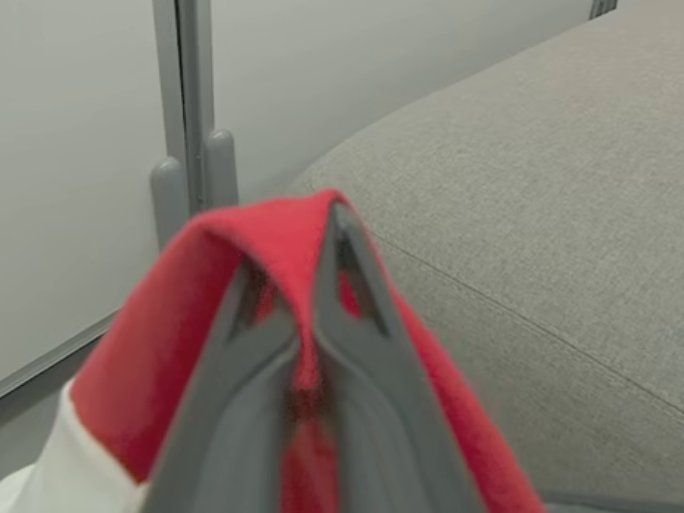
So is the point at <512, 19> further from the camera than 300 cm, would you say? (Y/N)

N

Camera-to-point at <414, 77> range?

107.5 cm

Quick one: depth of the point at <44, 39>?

58.7 cm

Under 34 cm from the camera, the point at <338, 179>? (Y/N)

N

